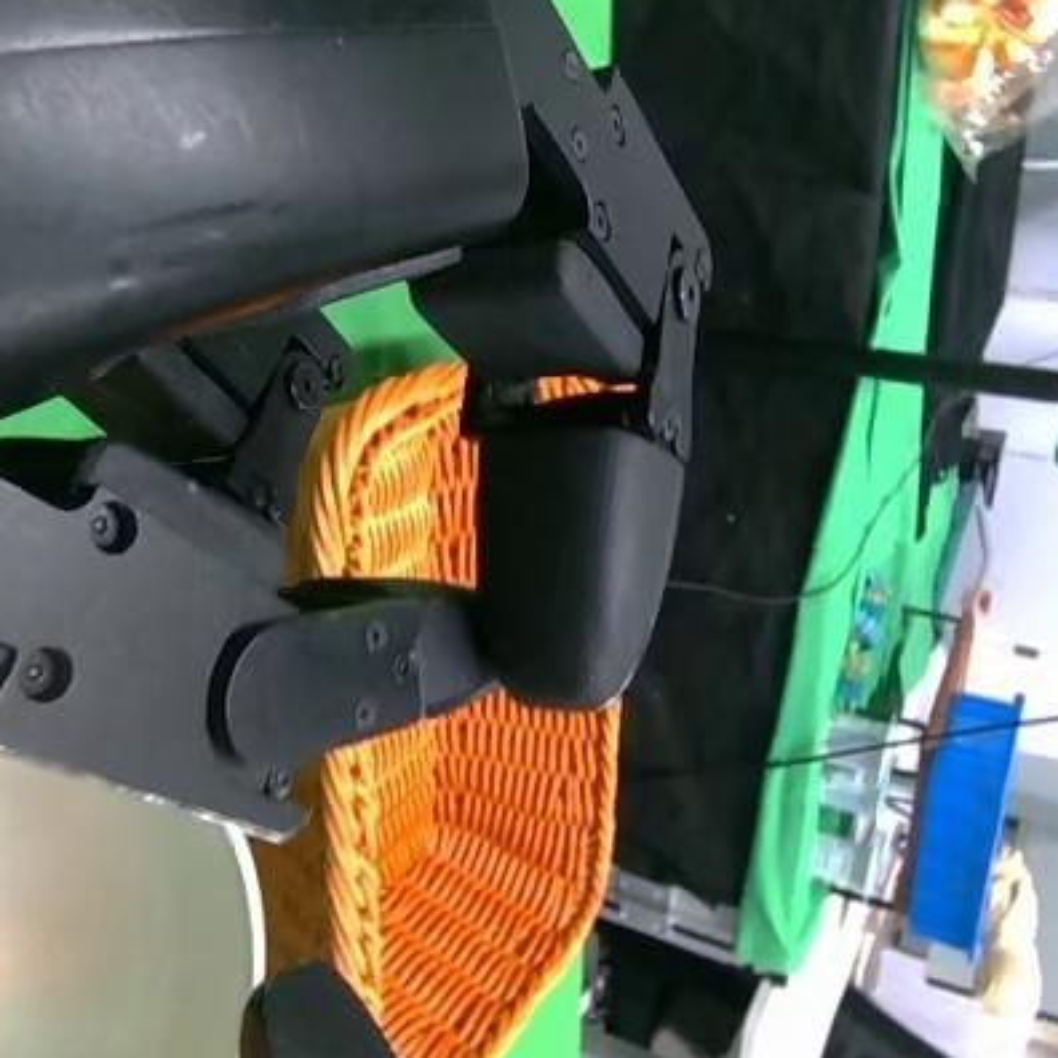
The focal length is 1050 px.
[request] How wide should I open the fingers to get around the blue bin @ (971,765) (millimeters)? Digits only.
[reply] 74
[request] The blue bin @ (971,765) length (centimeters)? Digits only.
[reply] 26.1
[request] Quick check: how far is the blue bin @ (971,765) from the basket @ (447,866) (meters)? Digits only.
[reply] 0.744
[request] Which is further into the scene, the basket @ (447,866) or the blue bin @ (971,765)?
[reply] blue bin
